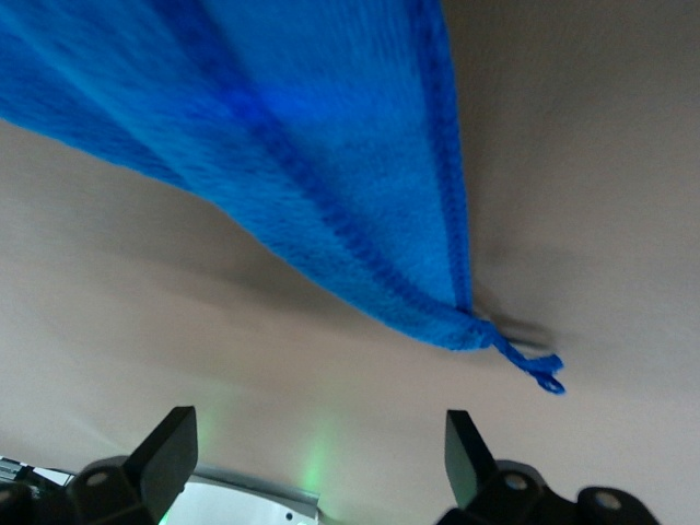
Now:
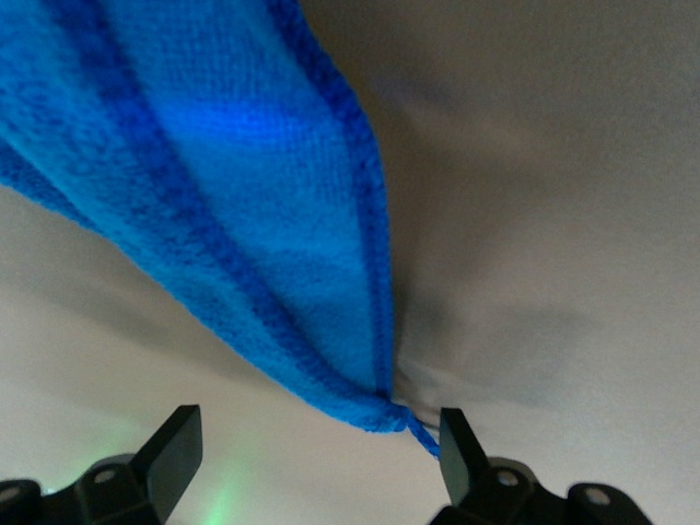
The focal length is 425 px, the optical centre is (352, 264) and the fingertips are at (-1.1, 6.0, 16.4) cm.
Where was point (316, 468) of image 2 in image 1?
[405, 403]
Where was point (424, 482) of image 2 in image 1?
[515, 406]
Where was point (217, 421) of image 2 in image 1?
[303, 370]
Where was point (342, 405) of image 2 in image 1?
[424, 321]
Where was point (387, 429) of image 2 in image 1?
[473, 345]
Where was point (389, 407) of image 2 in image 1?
[472, 322]
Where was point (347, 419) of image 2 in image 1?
[430, 338]
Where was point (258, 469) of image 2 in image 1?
[348, 413]
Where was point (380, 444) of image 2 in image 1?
[467, 365]
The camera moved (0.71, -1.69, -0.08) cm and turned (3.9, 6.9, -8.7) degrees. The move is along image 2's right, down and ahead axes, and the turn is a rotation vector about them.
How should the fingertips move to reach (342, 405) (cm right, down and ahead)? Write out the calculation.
Match in image 1: (424, 321)
Lens distortion: small
Corrected for the turn = (424, 321) rotated by (-3.9, -6.9, 8.7) degrees = (361, 356)
Parallax in y = 356 - 405 = -49 px
Pixels from centre = 356 - 264 = 92 px
Depth = (focal length × move down - pixels from centre × move ahead) / parallax = (425 × (-1.69) - 92 × (-0.08)) / (-49) = (-718.25 - (-7.36)) / (-49) = -710.89 / (-49) = 14.5 cm
Right of the camera = (x - centre x) × depth / focal length = (342 - 352) × 14.5 / 425 = -0.3 cm
Down from the camera = (y - centre y) × depth / focal length = (405 - 264) × 14.5 / 425 = 4.8 cm
From the fingertips = (right, down, depth) - fingertips = (-0.3, 4.8, 14.5) - (-1.1, 6.0, 16.4) = (0.8, -1.2, -1.9) cm
Between the fingers? maybe
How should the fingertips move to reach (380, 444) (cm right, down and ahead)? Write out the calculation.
Match in image 1: (467, 365)
Lens distortion: small
Corrected for the turn = (467, 365) rotated by (-3.9, -6.9, 8.7) degrees = (397, 406)
Parallax in y = 406 - 444 = -38 px
Pixels from centre = 406 - 264 = 142 px
Depth = (focal length × move down - pixels from centre × move ahead) / parallax = (425 × (-1.69) - 142 × (-0.08)) / (-38) = (-718.25 - (-11.36)) / (-38) = -706.89 / (-38) = 18.6 cm
Right of the camera = (x - centre x) × depth / focal length = (380 - 352) × 18.6 / 425 = 1.2 cm
Down from the camera = (y - centre y) × depth / focal length = (444 - 264) × 18.6 / 425 = 7.9 cm
From the fingertips = (right, down, depth) - fingertips = (1.2, 7.9, 18.6) - (-1.1, 6.0, 16.4) = (2.3, 1.9, 2.2) cm
Between the fingers? no
